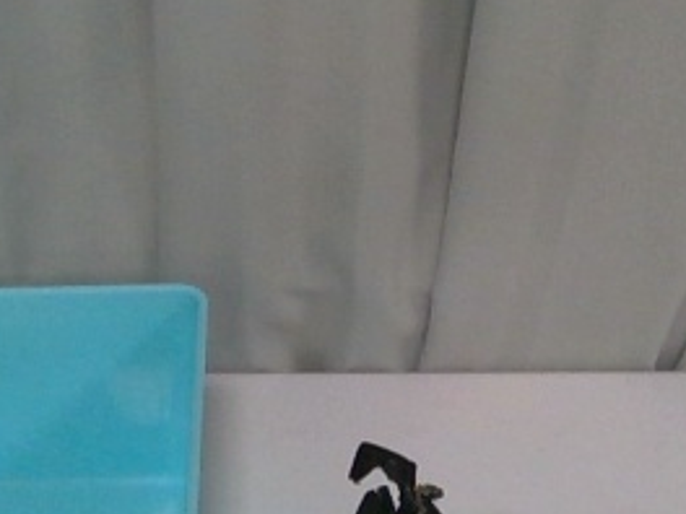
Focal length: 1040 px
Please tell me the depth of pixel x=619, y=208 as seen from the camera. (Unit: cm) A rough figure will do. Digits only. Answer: 50
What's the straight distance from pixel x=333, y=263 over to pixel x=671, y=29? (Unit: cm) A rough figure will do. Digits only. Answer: 19
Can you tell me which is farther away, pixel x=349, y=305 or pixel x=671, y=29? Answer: pixel x=349, y=305
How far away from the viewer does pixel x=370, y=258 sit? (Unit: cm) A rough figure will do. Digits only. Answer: 51
